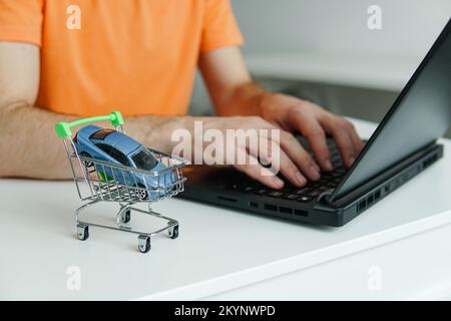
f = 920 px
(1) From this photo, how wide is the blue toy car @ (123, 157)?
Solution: roughly 4.2 cm
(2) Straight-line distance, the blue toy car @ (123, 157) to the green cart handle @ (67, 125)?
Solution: About 6.1 cm apart.
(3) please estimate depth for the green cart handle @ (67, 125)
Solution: 82.4 cm or so.
